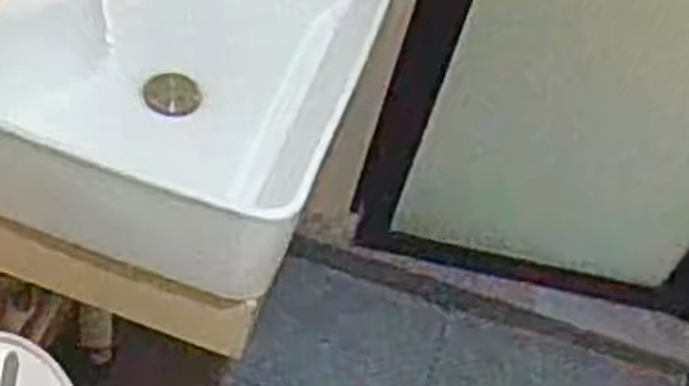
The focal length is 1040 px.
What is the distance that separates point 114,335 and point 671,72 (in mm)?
897

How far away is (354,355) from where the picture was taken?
5.641ft

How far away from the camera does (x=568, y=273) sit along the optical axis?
5.836 feet

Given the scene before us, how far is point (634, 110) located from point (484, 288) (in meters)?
0.353

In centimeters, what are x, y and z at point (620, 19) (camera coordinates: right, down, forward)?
(39.1, -24.8, 165.8)

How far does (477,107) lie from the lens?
1734 millimetres

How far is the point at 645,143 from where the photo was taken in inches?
65.34

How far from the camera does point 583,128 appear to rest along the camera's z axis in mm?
1704

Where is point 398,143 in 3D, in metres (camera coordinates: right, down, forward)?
(0.079, -0.075, 1.695)

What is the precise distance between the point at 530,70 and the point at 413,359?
48.3cm

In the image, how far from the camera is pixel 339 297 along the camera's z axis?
1771 mm

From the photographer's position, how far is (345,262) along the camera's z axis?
1.780 meters

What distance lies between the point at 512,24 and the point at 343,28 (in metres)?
0.565

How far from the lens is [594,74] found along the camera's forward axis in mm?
1681

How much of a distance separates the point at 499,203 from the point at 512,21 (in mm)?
282

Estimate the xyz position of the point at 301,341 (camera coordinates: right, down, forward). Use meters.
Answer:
(-0.071, 0.245, 1.726)

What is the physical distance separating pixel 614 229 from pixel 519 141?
199 millimetres

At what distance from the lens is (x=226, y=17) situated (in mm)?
1240
